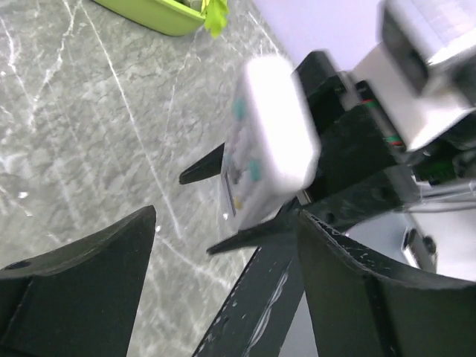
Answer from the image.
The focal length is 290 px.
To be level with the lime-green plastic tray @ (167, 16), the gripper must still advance 338 millimetres.
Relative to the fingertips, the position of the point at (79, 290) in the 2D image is lower.
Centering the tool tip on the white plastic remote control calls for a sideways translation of 18 millimetres to the right.
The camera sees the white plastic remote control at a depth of 102 millimetres.
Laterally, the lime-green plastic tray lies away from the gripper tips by 93 millimetres to the left.
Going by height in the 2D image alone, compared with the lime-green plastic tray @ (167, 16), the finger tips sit lower.
